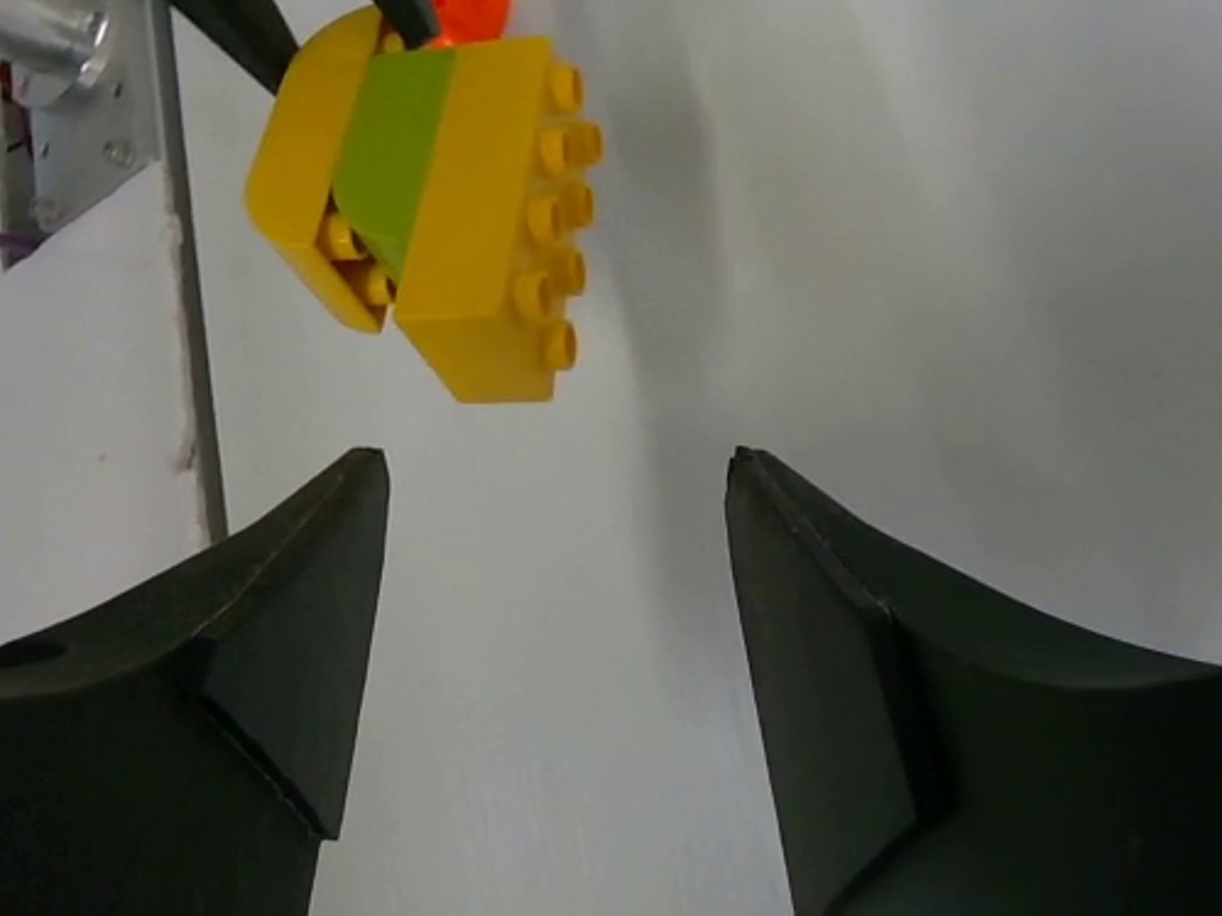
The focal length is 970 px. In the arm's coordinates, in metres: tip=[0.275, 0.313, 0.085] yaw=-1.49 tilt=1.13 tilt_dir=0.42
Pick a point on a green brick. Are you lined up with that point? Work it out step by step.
Green brick: pixel (388, 150)
Spot straight below the gripper: (793, 484)
Gap right in the image ≈ -0.036 m
Gap up in the image ≈ 0.061 m
Image right, in the arm's axes = (cos(yaw), sin(yaw)) = (cos(-1.49), sin(-1.49)) = (0.081, -0.997)
Image up, in the arm's axes = (-sin(yaw), cos(yaw)) = (0.997, 0.081)
Move = gap right · image right + gap up · image up = -0.036 · (0.081, -0.997) + 0.061 · (0.997, 0.081) = (0.058, 0.041) m
Goal = tip + move = (0.275, 0.313) + (0.058, 0.041) = (0.333, 0.354) m
Distance to move = √(0.058² + 0.041²) = 0.071 m
Lined up (within 0.02 m)? 0.071 ≥ 0.02, so no
